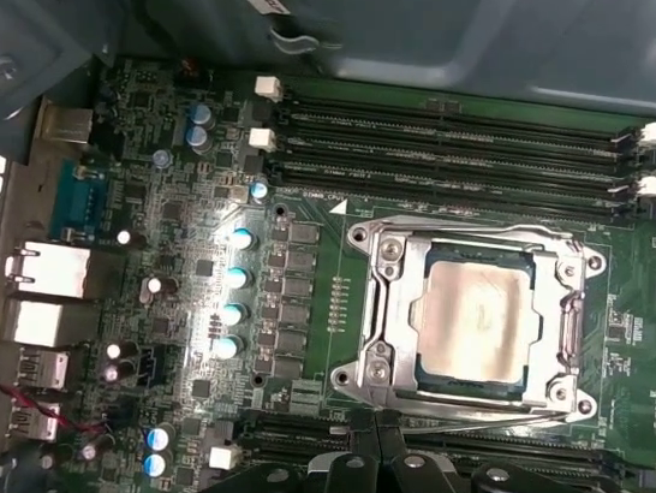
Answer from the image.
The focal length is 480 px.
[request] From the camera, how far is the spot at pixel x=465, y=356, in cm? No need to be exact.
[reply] The distance from the camera to the spot at pixel x=465, y=356 is 18 centimetres.
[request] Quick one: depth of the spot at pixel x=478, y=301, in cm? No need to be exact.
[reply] Relative to the camera, the spot at pixel x=478, y=301 sits at a depth of 18 centimetres.
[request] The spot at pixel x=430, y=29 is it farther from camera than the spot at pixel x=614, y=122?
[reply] No.
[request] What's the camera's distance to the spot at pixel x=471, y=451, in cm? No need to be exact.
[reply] In camera coordinates, the spot at pixel x=471, y=451 has a depth of 18 centimetres.
